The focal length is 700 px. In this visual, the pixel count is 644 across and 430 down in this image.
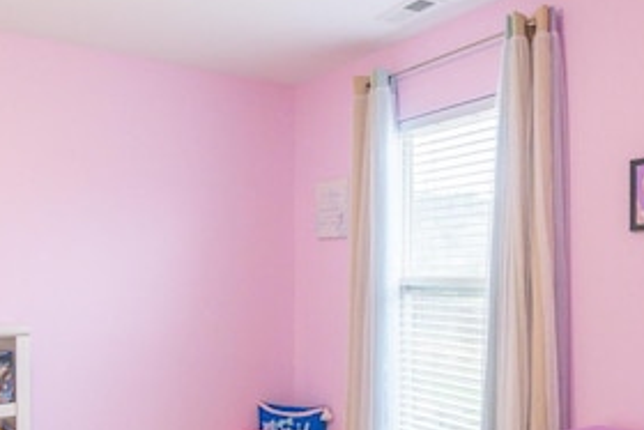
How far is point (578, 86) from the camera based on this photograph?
96.2 inches

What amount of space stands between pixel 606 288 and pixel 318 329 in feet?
6.37

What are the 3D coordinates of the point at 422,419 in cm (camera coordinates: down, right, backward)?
(96, 47, -315)

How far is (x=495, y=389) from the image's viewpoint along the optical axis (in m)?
2.56

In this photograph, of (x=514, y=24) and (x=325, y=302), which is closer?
(x=514, y=24)

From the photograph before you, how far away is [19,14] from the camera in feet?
10.6

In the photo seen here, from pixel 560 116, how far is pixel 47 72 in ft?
7.83

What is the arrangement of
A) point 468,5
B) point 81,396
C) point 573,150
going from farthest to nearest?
point 81,396 → point 468,5 → point 573,150

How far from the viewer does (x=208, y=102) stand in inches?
155

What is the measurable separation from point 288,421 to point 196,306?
0.79m

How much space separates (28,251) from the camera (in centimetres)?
344

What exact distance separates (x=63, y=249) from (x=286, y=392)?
56.4 inches

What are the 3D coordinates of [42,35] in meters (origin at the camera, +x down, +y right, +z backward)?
(-0.80, -1.25, -3.49)

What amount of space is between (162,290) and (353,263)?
1.04 m

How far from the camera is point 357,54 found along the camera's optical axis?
11.8 feet

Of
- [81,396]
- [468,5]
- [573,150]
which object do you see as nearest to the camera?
[573,150]

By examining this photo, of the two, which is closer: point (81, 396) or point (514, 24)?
point (514, 24)

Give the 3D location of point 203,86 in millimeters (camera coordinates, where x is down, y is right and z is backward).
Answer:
(-676, -607, -3939)

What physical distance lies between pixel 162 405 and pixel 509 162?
7.37 ft

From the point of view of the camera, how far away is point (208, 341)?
12.7 feet

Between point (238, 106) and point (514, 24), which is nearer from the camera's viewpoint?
point (514, 24)

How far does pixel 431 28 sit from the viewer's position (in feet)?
10.4

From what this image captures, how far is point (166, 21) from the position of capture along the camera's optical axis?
10.6 ft
